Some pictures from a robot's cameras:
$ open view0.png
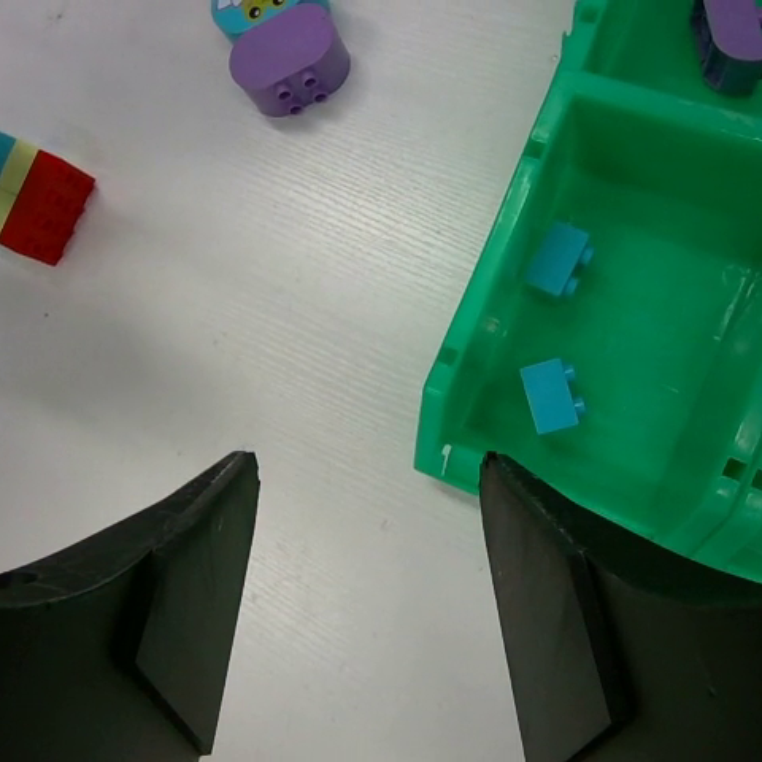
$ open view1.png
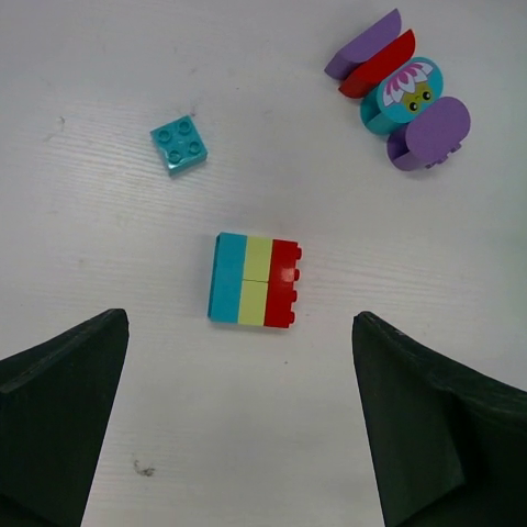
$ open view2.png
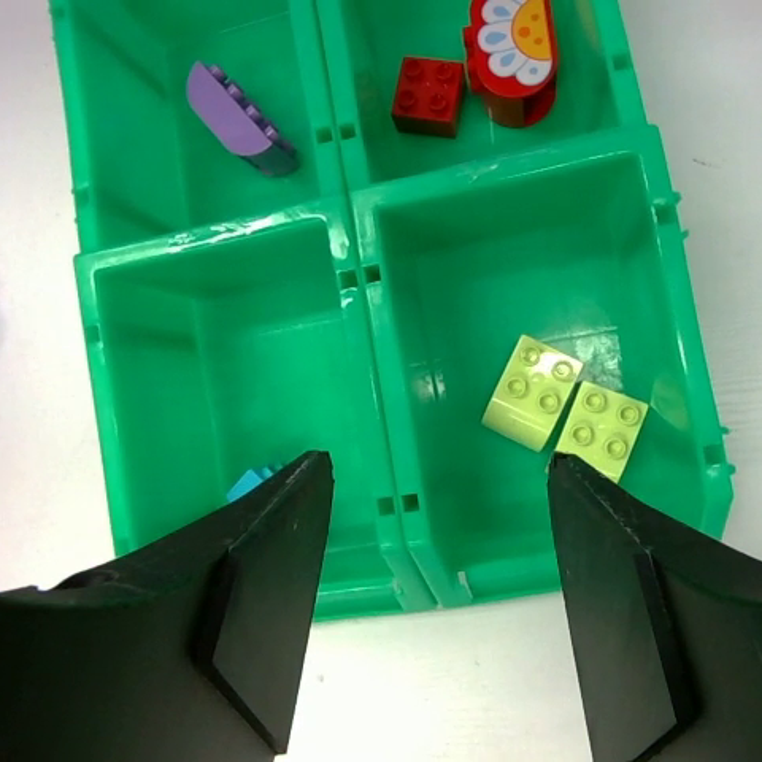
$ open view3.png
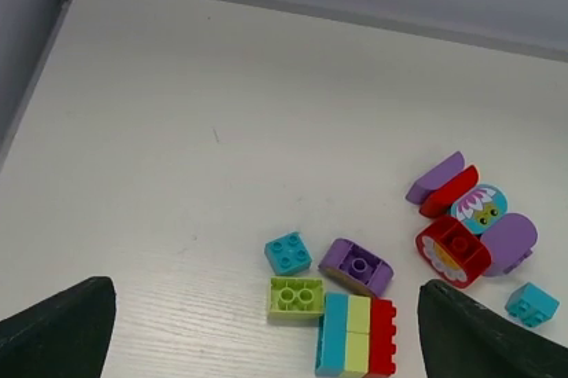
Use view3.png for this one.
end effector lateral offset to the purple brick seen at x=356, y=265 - 7.2 cm to the right.
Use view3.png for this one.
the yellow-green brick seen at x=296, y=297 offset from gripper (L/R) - 1.7 cm to the right.
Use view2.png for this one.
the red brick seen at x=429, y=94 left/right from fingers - 0.6 cm to the left.
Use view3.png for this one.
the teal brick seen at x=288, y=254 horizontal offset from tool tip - 1.0 cm to the right.
